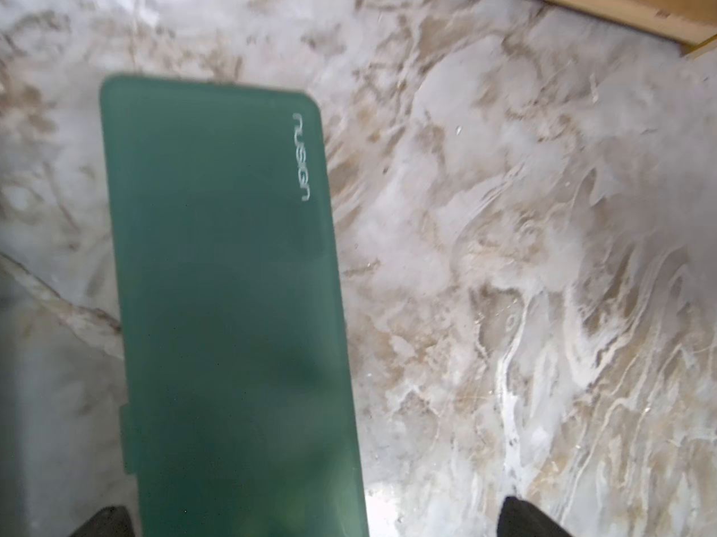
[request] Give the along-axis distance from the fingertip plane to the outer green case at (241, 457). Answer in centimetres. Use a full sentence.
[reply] Along where the gripper points, the separation between its tips and the outer green case at (241, 457) is 2.0 cm.
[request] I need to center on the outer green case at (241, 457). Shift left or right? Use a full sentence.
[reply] To reach the outer green case at (241, 457), the hand has to go left.
